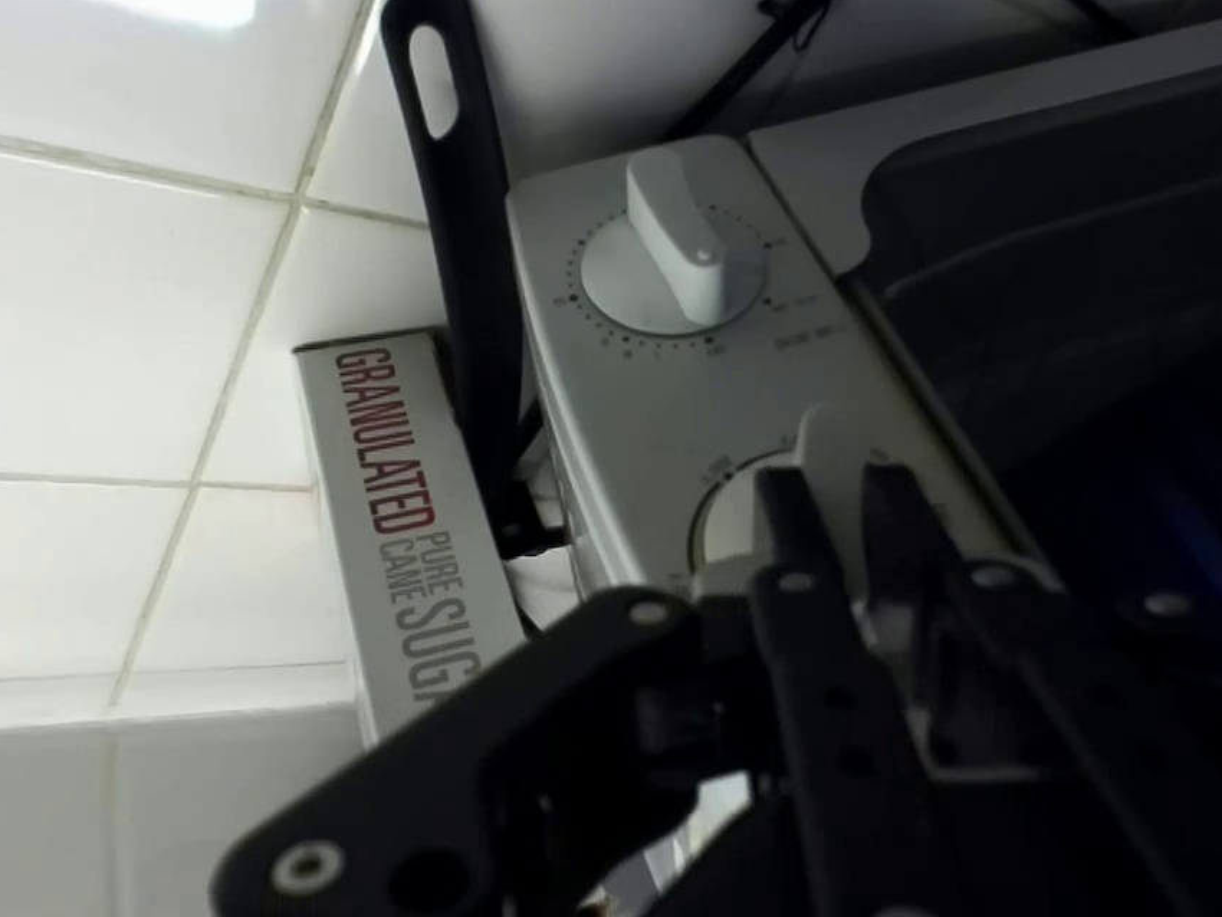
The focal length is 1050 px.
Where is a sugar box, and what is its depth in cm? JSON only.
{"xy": [397, 500], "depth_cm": 27.2}
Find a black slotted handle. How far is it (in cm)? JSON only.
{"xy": [460, 183], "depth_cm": 25.7}
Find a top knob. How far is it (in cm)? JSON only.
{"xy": [825, 436], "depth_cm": 18.4}
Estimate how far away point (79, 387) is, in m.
0.284
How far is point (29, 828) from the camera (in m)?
0.377
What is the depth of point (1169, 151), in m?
0.295
